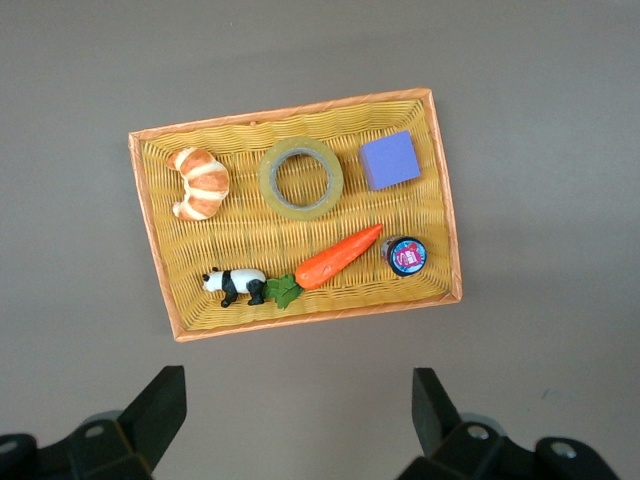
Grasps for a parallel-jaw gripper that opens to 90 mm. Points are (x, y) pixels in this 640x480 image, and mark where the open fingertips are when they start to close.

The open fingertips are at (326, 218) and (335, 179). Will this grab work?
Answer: No

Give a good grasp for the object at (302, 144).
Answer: [[313, 170], [337, 149]]

